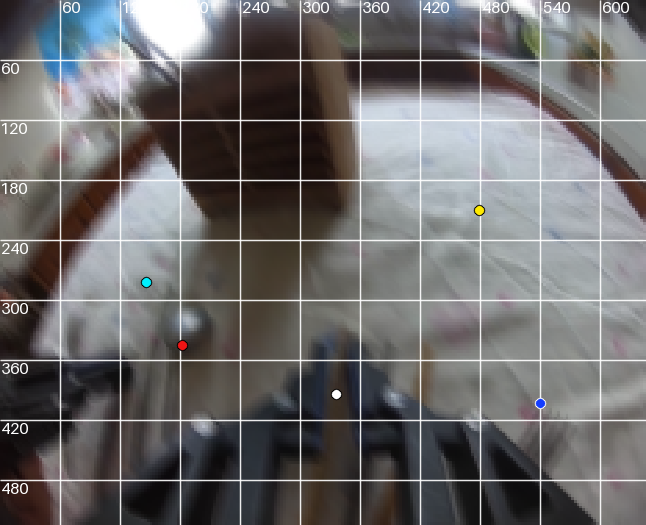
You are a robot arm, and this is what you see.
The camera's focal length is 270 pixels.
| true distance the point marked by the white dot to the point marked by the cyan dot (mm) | 188 |
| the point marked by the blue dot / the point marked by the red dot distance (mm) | 205 |
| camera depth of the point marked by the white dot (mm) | 110 |
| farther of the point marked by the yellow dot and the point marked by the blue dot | point marked by the yellow dot |
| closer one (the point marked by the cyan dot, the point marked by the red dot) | point marked by the red dot |
